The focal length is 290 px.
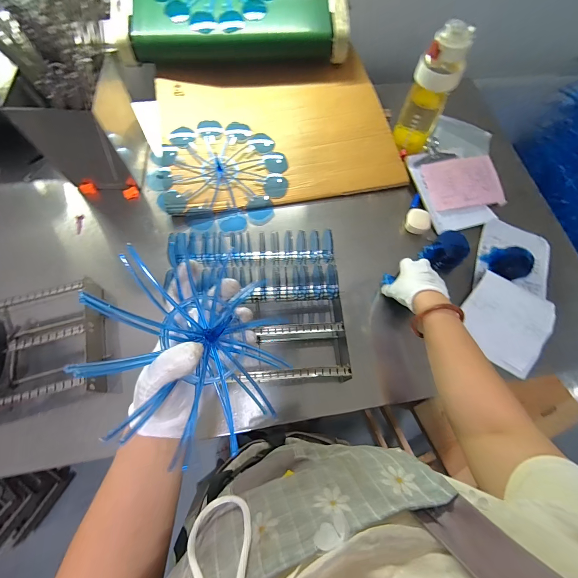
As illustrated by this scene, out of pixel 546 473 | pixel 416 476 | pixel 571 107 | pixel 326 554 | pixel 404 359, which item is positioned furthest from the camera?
pixel 571 107

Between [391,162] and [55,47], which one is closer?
[55,47]

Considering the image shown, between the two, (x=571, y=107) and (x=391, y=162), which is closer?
(x=391, y=162)

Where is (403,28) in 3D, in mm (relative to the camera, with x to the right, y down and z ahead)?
(357, -813, 905)

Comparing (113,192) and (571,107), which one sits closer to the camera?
(113,192)

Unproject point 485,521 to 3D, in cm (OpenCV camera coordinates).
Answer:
(12.9, 15.3, 19.1)

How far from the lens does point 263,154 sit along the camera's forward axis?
2.413ft

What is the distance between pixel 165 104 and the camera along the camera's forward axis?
76.3 centimetres

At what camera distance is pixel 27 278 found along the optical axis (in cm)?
71.2

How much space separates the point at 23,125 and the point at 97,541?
2.234 ft

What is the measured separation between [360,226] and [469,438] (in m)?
0.469

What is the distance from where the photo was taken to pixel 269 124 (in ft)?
2.576

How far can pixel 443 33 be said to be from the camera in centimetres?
55.3

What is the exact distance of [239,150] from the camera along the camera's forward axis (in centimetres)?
73.4

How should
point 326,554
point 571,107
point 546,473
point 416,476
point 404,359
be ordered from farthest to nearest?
1. point 571,107
2. point 404,359
3. point 546,473
4. point 416,476
5. point 326,554

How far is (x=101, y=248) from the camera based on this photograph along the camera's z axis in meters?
0.673

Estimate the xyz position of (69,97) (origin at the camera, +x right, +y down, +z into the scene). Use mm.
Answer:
(-341, -298, 451)

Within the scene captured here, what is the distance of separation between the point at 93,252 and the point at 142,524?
584mm

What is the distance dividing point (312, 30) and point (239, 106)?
267 mm

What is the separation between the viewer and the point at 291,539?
0.195 metres

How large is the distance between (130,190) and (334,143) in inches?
19.98

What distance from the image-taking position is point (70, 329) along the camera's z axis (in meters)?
0.499

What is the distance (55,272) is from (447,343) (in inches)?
36.50
